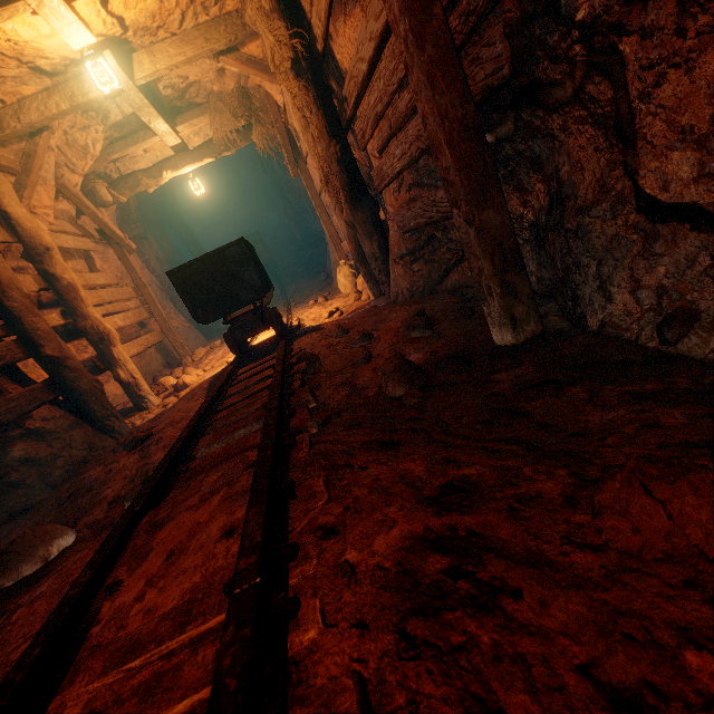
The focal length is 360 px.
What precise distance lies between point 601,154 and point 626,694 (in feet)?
6.71

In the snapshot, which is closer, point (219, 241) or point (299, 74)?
point (299, 74)

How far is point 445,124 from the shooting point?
192 centimetres

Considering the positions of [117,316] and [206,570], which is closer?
[206,570]

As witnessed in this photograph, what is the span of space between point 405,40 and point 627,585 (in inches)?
94.4

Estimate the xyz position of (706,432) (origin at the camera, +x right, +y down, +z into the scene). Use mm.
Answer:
(1065, 229, 1087)

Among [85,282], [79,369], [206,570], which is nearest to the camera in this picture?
[206,570]

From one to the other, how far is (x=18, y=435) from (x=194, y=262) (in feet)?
8.45

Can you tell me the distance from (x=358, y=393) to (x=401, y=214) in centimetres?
214

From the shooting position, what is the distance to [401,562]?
96 cm

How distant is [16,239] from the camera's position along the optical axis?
4.89 m

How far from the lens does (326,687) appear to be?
0.71 metres

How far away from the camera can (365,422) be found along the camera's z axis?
2186mm

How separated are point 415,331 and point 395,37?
6.56ft

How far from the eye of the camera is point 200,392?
4.80 meters

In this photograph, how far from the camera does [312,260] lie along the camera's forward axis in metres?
13.4

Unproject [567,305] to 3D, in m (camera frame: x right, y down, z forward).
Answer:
(1.31, -0.32, 2.23)

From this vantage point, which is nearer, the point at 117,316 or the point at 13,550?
the point at 13,550

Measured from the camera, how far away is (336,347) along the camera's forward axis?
152 inches

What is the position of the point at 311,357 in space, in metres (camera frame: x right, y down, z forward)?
(-0.45, 0.01, 3.53)

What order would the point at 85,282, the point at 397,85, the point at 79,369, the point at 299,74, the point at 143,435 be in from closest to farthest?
the point at 397,85
the point at 143,435
the point at 299,74
the point at 79,369
the point at 85,282

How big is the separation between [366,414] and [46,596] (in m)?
1.69

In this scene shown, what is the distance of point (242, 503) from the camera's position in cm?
147
